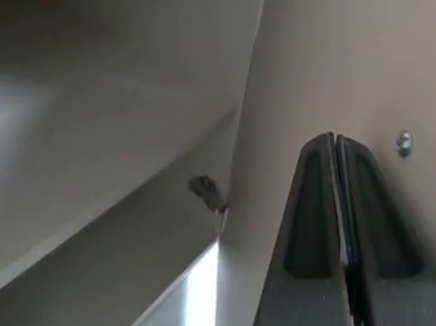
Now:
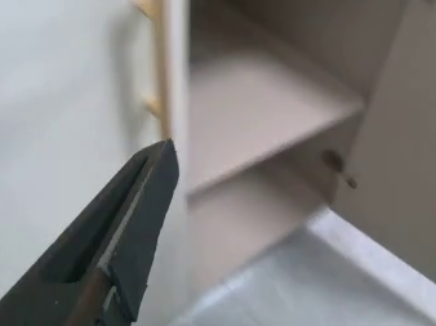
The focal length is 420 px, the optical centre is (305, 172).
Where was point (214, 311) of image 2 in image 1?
out of view
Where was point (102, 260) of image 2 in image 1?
on the gripper
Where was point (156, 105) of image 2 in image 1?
out of view
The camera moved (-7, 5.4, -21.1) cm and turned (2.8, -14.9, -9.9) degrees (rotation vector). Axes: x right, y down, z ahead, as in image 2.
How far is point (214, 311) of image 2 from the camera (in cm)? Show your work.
In image 1: out of view, so can't triangulate
Estimated depth ≈ 81.5 cm
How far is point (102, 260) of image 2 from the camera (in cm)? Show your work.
In image 1: it moves with the camera, so can't triangulate
Estimated depth ≈ 8.2 cm
